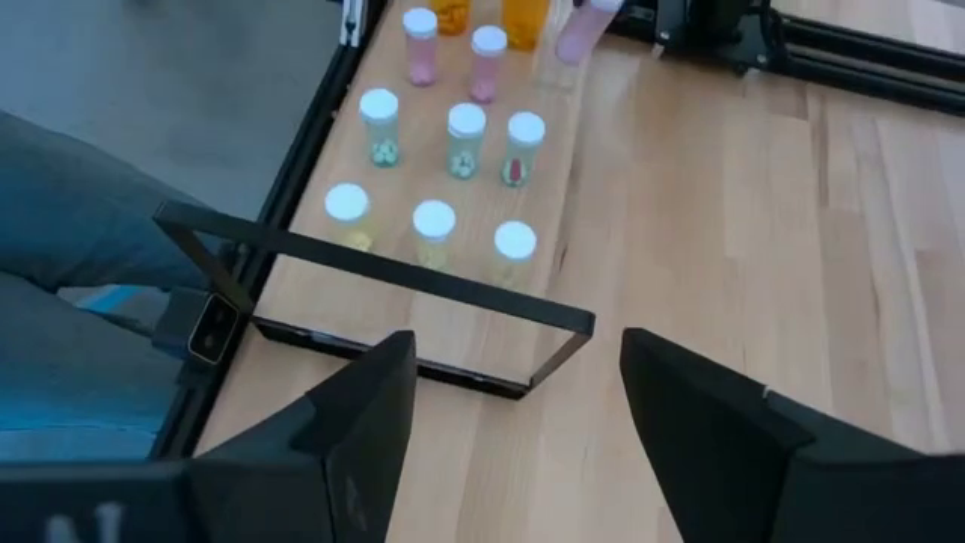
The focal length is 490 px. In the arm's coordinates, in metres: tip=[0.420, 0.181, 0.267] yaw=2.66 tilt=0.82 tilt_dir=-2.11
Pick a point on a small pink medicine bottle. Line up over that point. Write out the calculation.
Small pink medicine bottle: at (419, 23)
Spot straight below the gripper: (473, 460)
Error right in the image: about -0.050 m
Error up in the image: about 0.305 m
Image right, in the arm's axes = (cos(yaw), sin(yaw)) = (cos(2.66), sin(2.66)) = (-0.886, 0.463)
Image up, in the arm's axes = (-sin(yaw), cos(yaw)) = (-0.463, -0.886)
Move = error right * image right + error up * image up = -0.050 * (-0.886, 0.463) + 0.305 * (-0.463, -0.886) = (-0.097, -0.293) m
Target = tip + move = (0.420, 0.181) + (-0.097, -0.293) = (0.323, -0.112) m
Distance to move = sqrt((-0.097)^2 + (-0.293)^2) = 0.309 m
Already lined up (within 0.02 m)? 0.309 >= 0.02, so no
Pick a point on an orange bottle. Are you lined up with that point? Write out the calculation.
Orange bottle: at (517, 24)
Spot straight below the gripper: (473, 460)
Error right in the image: about 0.032 m
Error up in the image: about 0.359 m
Image right, in the arm's axes = (cos(yaw), sin(yaw)) = (cos(2.66), sin(2.66)) = (-0.886, 0.463)
Image up, in the arm's axes = (-sin(yaw), cos(yaw)) = (-0.463, -0.886)
Move = error right * image right + error up * image up = 0.032 * (-0.886, 0.463) + 0.359 * (-0.463, -0.886) = (-0.195, -0.303) m
Target = tip + move = (0.420, 0.181) + (-0.195, -0.303) = (0.225, -0.122) m
Distance to move = sqrt((-0.195)^2 + (-0.303)^2) = 0.360 m
Lined up (within 0.02 m)? 0.360 >= 0.02, so no
